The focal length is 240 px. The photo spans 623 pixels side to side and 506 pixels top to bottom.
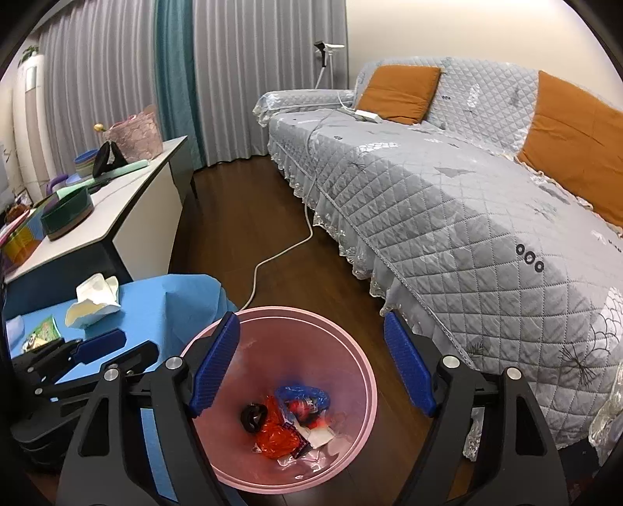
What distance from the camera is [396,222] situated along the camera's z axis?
0.451m

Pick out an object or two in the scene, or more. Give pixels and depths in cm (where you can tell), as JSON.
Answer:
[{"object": "grey quilted sofa", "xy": [447, 202], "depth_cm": 32.2}, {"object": "white side table", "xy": [97, 217]}, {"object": "pink trash bin", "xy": [361, 357], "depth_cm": 26.0}, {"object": "torn white carton", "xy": [93, 299]}, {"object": "white cable", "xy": [285, 251]}]

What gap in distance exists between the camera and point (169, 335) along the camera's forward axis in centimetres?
27.1

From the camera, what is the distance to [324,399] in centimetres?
38.0

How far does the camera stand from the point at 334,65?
5.387 feet

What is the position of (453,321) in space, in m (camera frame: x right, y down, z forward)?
(0.243, 0.113, 0.348)

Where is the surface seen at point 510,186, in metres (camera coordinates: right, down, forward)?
(0.396, -0.138, 0.337)

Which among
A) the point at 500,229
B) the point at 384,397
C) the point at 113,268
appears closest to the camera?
the point at 500,229

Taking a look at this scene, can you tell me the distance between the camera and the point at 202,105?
60.83 inches

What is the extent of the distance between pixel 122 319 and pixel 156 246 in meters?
0.283

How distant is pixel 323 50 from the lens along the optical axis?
4.693ft

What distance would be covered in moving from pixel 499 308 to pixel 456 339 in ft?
0.394

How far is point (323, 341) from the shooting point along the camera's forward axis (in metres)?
0.321

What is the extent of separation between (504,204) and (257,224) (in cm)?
96.2

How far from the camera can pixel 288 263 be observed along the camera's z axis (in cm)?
84.5

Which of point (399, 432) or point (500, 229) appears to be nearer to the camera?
point (500, 229)

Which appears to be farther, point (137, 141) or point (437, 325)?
point (137, 141)

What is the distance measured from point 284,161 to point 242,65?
1.222 meters
